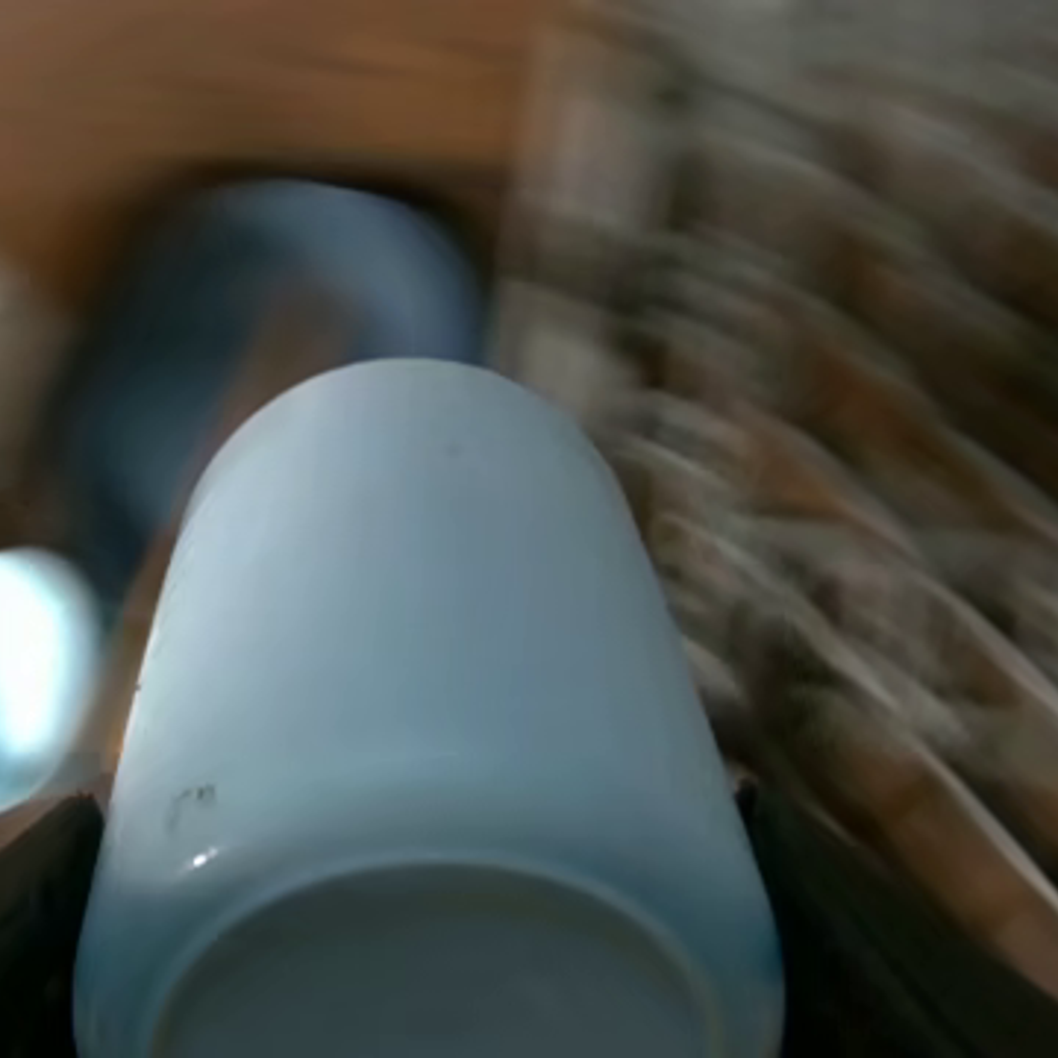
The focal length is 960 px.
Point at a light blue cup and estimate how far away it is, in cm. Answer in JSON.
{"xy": [427, 868], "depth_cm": 6.7}
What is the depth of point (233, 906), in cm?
6.8
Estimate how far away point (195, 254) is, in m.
0.45
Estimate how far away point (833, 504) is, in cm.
32.7
